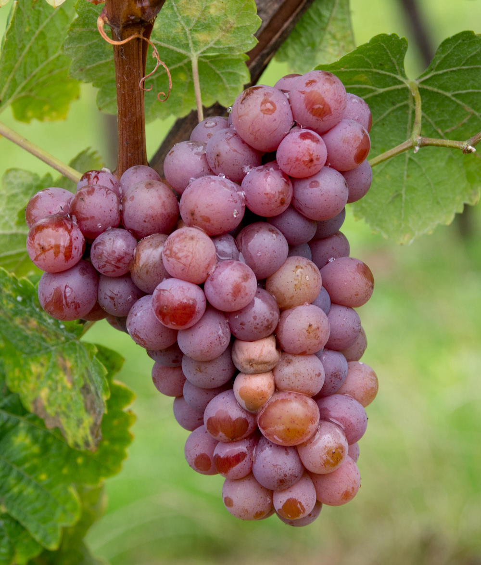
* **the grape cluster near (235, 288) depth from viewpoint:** 20 cm
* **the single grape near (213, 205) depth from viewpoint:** 21 cm
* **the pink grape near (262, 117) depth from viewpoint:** 21 cm
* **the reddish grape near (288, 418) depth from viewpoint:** 21 cm
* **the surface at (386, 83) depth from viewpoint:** 29 cm
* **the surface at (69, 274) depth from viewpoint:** 22 cm
